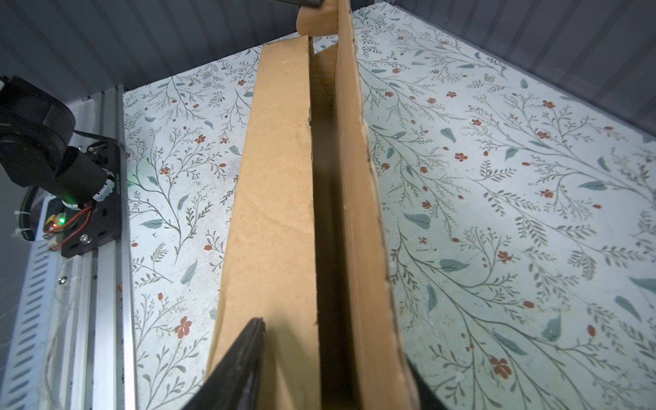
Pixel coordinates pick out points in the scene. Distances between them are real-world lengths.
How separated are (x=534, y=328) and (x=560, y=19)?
1.578 feet

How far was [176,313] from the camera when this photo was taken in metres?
0.260

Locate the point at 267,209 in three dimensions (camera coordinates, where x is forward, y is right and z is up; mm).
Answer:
(136, -29, -6)

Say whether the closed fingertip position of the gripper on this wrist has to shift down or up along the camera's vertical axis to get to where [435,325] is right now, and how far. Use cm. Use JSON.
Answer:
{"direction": "down", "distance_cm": 6.8}

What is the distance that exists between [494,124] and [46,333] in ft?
2.130

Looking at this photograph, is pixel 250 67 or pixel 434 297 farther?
pixel 250 67

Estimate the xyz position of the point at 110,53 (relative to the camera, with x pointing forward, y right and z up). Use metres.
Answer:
(0.490, -0.437, 0.290)

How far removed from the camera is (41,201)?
0.368 metres

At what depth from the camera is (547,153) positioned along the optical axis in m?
0.329

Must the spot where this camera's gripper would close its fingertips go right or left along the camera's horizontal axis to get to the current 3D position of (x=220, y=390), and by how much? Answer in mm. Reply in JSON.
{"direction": "left", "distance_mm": 24}

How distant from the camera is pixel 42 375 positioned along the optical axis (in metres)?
0.237

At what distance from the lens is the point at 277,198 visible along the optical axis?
0.455ft

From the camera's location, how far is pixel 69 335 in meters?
0.256

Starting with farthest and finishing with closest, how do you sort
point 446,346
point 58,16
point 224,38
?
point 224,38
point 58,16
point 446,346

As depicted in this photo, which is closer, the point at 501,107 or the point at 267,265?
the point at 267,265

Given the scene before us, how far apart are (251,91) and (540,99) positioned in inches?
20.43

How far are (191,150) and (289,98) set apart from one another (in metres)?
0.284

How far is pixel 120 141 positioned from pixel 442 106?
58.3 centimetres

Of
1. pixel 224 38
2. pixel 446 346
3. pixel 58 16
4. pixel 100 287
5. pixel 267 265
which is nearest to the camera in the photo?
pixel 267 265

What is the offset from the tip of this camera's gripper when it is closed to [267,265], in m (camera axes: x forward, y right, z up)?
(0.023, -0.024, 0.019)

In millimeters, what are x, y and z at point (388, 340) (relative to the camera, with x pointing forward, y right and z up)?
(67, 21, -39)

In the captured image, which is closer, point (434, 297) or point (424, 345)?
point (424, 345)

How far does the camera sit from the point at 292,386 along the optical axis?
0.088m

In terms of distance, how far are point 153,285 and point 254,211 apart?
0.232 metres

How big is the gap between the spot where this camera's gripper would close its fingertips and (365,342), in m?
0.024

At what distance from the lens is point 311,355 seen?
0.093 m

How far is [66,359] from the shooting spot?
0.799 feet
